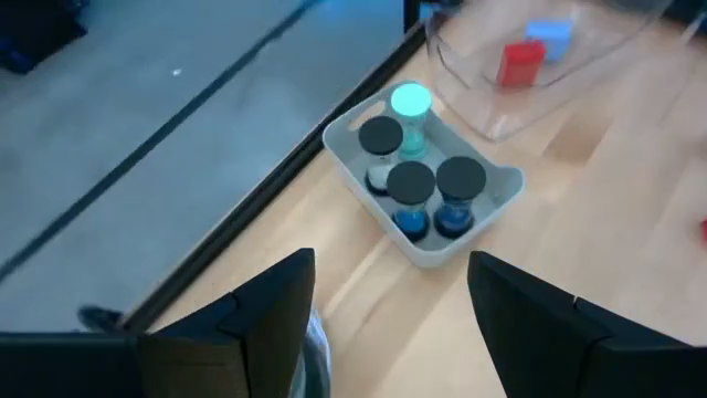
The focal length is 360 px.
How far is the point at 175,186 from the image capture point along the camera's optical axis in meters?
1.525

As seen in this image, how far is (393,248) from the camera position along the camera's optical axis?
1.375ft

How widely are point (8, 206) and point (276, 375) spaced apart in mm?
2183

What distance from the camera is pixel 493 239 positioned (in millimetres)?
409

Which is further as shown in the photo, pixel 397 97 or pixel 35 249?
pixel 35 249

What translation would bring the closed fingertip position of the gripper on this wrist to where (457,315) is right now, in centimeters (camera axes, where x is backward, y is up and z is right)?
(-26.7, -10.0, 9.7)

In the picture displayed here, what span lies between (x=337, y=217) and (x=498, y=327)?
0.365 metres

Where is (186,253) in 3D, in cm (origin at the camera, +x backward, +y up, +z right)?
(-43.6, -6.3, -20.9)

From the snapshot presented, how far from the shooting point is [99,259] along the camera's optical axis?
1412 millimetres

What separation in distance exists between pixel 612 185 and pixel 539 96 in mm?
151

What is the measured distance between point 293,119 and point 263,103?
0.194 m

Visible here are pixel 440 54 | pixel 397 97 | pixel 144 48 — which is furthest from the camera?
pixel 144 48

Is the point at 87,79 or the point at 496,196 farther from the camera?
the point at 87,79

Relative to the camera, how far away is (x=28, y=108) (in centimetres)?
188.2

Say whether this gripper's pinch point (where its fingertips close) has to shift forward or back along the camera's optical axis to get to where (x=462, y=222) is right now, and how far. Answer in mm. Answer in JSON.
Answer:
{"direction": "forward", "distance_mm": 275}

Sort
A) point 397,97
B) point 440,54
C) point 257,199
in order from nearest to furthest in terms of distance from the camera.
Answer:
point 397,97 → point 257,199 → point 440,54

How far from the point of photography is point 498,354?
87mm

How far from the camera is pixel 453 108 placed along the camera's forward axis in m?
0.498

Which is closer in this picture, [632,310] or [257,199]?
[632,310]

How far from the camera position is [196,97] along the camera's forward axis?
69.05 inches

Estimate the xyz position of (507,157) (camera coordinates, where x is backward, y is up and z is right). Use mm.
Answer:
(-455, 57, 192)

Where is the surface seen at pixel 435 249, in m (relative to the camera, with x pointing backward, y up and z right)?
(-0.408, -0.053, 0.090)

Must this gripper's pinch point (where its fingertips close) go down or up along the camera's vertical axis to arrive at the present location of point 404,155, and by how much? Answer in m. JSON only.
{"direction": "up", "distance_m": 0.080}

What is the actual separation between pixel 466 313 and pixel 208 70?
6.186 ft

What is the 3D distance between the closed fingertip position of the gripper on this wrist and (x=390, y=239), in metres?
0.317

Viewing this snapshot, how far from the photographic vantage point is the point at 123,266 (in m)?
1.381

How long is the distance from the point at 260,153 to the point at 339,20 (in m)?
0.889
